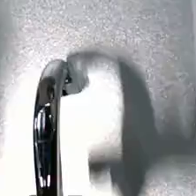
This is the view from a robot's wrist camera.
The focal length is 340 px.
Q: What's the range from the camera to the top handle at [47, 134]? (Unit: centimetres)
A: 13.2 cm.
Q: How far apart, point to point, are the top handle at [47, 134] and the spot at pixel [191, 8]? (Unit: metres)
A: 0.083 m.
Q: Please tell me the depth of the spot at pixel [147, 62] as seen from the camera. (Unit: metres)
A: 0.160 m.
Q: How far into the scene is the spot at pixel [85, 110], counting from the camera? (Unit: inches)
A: 6.7 in.
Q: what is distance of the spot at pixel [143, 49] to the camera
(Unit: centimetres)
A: 16.0 cm.
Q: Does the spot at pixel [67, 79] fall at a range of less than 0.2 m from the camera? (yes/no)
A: Yes.
